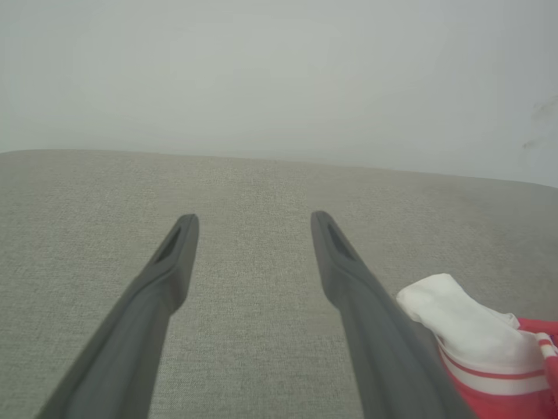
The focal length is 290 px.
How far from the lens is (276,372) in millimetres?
204

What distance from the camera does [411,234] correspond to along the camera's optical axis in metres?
0.35

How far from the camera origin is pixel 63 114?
543 mm

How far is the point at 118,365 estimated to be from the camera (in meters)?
0.06

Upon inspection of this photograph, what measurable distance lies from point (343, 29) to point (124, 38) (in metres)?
0.40

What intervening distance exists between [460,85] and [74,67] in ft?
2.56

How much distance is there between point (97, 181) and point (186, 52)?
303 mm

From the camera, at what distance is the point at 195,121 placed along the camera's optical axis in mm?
584

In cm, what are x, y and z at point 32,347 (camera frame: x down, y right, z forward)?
(9.8, -17.4, 19.1)

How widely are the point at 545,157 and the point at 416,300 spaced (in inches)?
32.55

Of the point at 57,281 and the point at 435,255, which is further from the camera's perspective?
the point at 435,255

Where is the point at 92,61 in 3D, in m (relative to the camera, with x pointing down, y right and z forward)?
(-0.273, -0.344, 0.496)

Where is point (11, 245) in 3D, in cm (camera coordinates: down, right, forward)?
(3.5, -25.4, 25.4)

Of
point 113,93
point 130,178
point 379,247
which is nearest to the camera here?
point 379,247

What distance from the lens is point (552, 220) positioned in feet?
1.44

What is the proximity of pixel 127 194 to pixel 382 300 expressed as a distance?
1.116 feet

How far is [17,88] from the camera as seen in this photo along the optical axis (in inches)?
19.83

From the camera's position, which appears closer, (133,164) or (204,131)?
(133,164)

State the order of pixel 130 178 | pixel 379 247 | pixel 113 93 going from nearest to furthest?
pixel 379 247, pixel 130 178, pixel 113 93

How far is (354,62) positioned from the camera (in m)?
0.55

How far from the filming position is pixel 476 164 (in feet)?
2.42

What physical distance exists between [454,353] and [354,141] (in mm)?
521

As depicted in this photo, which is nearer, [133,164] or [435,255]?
[435,255]
